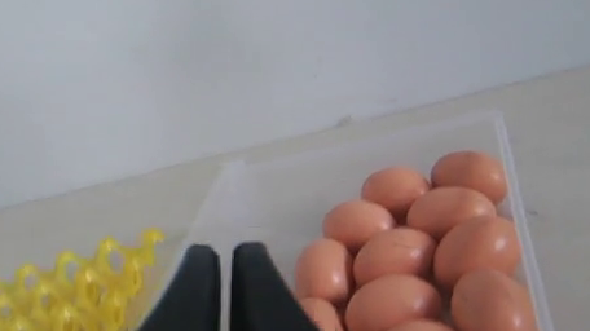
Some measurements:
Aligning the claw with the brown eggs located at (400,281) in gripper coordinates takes 10.9 cm right and 16.1 cm down.
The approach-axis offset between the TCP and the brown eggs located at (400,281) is 23.4 cm.
